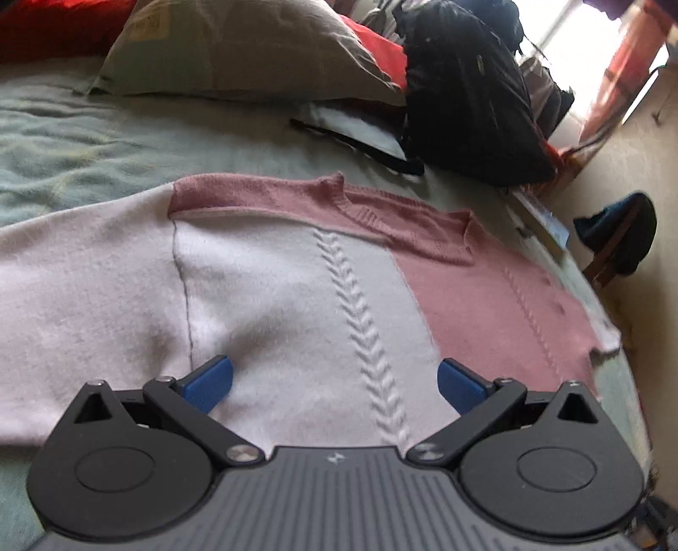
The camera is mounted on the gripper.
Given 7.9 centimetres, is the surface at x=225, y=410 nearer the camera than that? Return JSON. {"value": false}
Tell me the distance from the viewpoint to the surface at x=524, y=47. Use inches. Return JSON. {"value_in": 53.0}
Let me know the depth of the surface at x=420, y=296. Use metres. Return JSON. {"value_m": 0.245}
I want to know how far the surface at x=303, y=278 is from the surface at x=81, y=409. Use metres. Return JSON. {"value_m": 0.153}
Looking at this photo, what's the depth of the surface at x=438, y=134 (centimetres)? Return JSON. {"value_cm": 45.4}
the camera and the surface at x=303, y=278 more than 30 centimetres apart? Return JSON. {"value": false}
